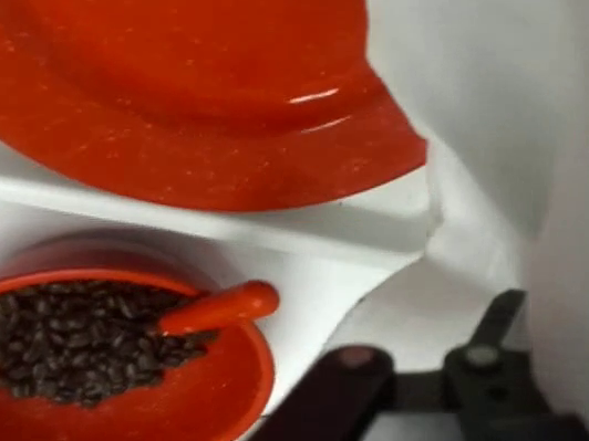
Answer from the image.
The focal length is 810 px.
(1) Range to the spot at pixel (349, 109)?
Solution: 14.0 inches.
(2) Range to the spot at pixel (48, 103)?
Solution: 13.7 inches.
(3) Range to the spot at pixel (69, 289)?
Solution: 16.3 inches.
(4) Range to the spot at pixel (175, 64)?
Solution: 13.6 inches.
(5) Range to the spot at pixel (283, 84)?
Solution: 13.9 inches.
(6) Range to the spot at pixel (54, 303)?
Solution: 16.6 inches.
